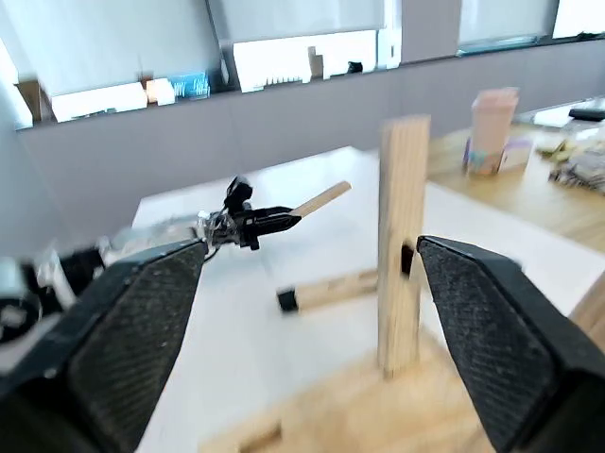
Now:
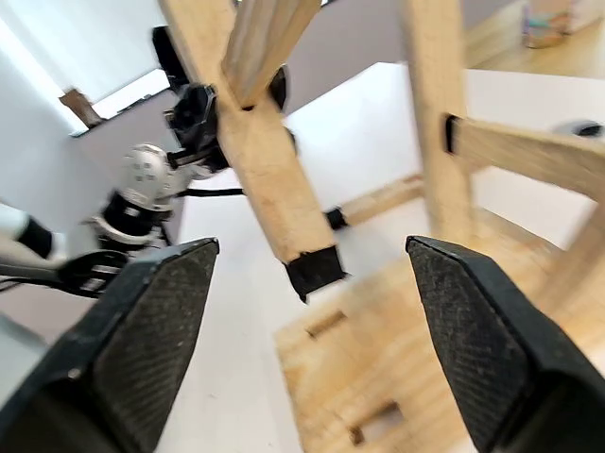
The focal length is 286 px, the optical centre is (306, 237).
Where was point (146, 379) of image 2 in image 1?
on the gripper
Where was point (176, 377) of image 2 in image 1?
on the gripper
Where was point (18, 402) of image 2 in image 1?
on the gripper
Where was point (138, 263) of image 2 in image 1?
on the gripper
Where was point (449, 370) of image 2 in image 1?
on the gripper
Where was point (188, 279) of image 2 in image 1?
on the gripper
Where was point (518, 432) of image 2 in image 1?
on the gripper
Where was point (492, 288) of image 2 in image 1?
on the gripper
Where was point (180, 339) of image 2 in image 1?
on the gripper
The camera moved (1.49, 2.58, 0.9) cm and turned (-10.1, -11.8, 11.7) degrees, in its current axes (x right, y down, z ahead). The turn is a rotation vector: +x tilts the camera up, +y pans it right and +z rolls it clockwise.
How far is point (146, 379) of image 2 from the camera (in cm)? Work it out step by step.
Match in image 1: it moves with the camera, so can't triangulate
Depth by eye ≈ 6.1 cm
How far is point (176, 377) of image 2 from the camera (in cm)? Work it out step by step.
Match in image 1: it moves with the camera, so can't triangulate
Depth by eye ≈ 7.3 cm
